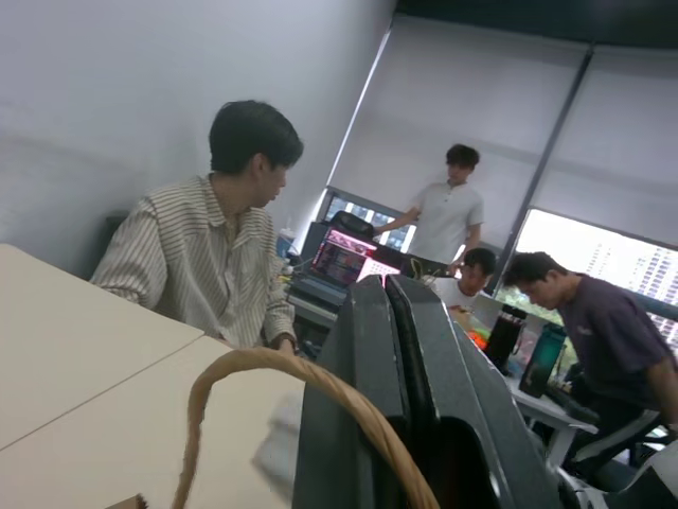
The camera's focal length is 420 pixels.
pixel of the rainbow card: Not in view
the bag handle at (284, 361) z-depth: 6.8 centimetres
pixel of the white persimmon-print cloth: Not in frame
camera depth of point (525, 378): 109.5 centimetres
